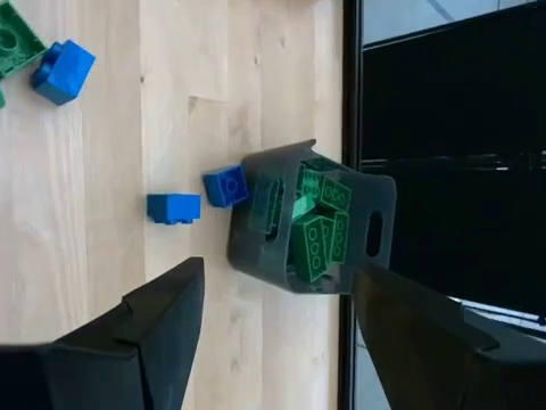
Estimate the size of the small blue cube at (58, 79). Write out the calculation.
Physical size ≈ 4.1 cm
Edge pixels: (47, 98), (79, 45)
Size in the image = sqrt((79 - 47)^2 + (98 - 45)^2) = 62 px
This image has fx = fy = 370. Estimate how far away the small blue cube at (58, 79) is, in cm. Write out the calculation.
Distance = focal length * physical size / size in the image = 370 * 4.1 / 62 = 24.5 cm
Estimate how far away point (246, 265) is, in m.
0.362
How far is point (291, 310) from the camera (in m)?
0.456
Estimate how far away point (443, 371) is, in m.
0.066
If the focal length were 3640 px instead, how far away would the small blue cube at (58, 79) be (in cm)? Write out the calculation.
Distance = focal length * physical size / size in the image = 3640 * 4.1 / 62 = 240.7 cm
